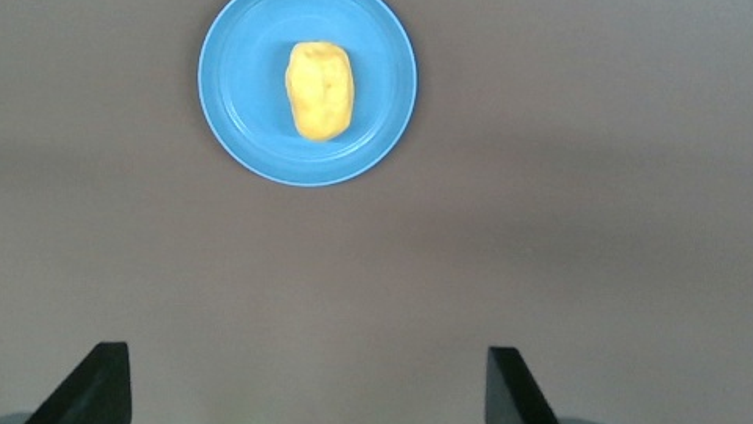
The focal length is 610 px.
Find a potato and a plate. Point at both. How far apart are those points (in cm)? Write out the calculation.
Potato: pixel (319, 88), depth ≈ 53.2 cm
Plate: pixel (239, 76), depth ≈ 57.0 cm
Difference across the image ≈ 7.9 cm
Depth difference = 57.0 − 53.2 = 3.8 cm
Total distance = √(difference across the image² + depth difference²) = √(7.9² + 3.8²) = 8.8 cm
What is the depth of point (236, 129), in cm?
57.9
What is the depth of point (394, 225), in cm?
62.0
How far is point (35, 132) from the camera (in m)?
0.586
